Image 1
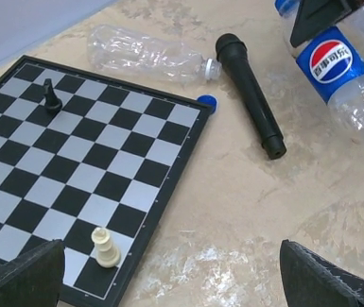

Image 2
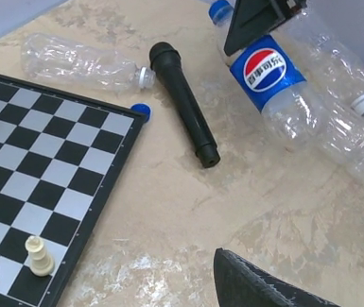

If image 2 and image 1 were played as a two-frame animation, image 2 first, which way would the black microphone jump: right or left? right
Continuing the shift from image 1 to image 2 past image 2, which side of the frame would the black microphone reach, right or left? left
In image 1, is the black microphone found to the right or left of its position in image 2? right
